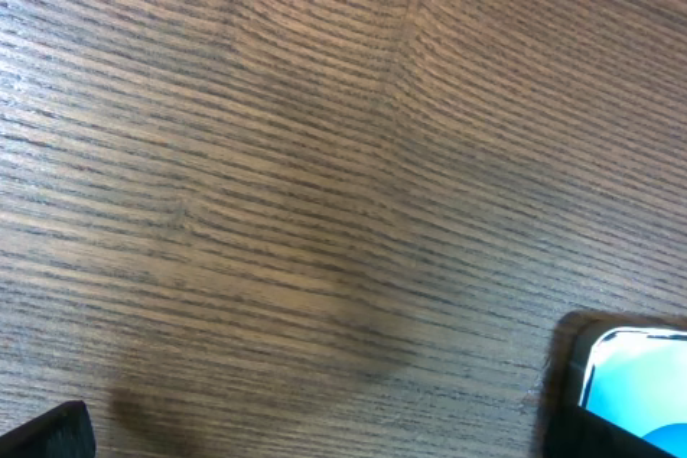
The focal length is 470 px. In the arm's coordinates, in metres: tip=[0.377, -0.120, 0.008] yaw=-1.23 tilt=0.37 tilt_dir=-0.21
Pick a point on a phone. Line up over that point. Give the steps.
Phone: at (680, 385)
Where the gripper would land: (303, 386)
Offset right in the image ≈ 0.104 m
Offset up in the image ≈ -0.005 m
Image right, in the arm's axes = (cos(yaw), sin(yaw)) = (cos(-1.23), sin(-1.23)) = (0.334, -0.942)
Image up, in the arm's axes = (-sin(yaw), cos(yaw)) = (0.942, 0.334)
Move = offset right × image right + offset up × image up = 0.104 × (0.334, -0.942) + (-0.005) × (0.942, 0.334) = (0.030, -0.100) m
Goal = tip + move = (0.377, -0.120) + (0.030, -0.100) = (0.407, -0.220) m
Length of the move = √(0.030² + (-0.100)²) = 0.104 m
Lined up before moving (within 0.02 m)? 0.104 ≥ 0.02, so no
